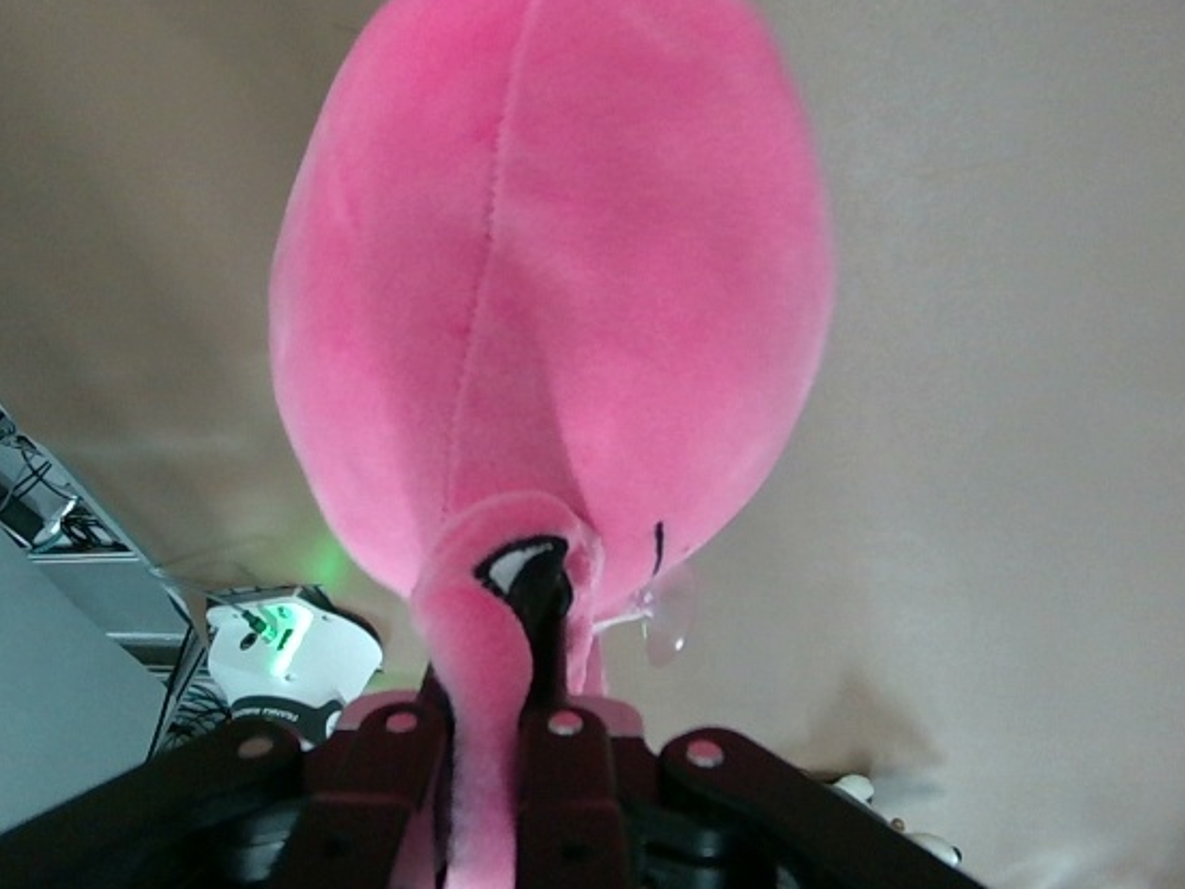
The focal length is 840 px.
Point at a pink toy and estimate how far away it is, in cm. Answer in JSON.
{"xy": [552, 271], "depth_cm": 17.8}
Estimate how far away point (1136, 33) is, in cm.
42.2
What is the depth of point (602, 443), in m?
0.170
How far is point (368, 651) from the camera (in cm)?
102.7
